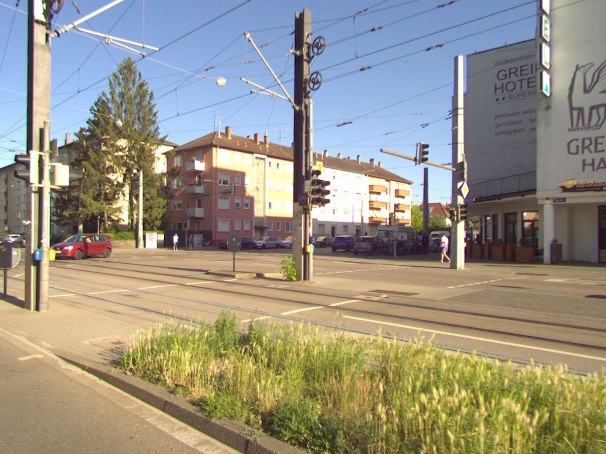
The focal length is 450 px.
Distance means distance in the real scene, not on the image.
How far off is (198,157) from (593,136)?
41.6 m

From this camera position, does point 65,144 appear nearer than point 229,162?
No

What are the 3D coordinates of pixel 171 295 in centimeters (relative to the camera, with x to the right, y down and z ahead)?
(-320, 162, 1073)

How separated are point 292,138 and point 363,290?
16.7ft

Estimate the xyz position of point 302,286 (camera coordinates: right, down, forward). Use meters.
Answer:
(-0.04, 1.67, 13.13)

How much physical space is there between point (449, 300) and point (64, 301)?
338 inches

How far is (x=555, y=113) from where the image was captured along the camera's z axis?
24.4 m

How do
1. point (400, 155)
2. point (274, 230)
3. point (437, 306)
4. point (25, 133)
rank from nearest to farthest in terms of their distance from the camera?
1. point (25, 133)
2. point (437, 306)
3. point (400, 155)
4. point (274, 230)

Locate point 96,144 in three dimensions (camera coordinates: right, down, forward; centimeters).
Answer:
(-2345, -912, 4918)

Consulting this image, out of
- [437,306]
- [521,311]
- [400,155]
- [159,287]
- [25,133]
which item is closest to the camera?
[25,133]

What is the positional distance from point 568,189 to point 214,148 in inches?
1520

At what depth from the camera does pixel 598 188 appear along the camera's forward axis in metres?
23.2

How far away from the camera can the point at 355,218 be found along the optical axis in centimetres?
7843

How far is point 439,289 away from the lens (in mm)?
13311

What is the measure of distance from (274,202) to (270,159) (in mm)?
5609

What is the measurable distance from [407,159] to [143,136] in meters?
34.9

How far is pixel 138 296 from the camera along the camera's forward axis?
10.4 meters

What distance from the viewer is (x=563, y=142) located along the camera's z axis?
24.1 metres

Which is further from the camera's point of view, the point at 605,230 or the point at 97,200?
the point at 97,200

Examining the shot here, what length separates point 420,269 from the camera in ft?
77.1

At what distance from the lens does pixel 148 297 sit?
10280mm

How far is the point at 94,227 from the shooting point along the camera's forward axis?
55237 millimetres
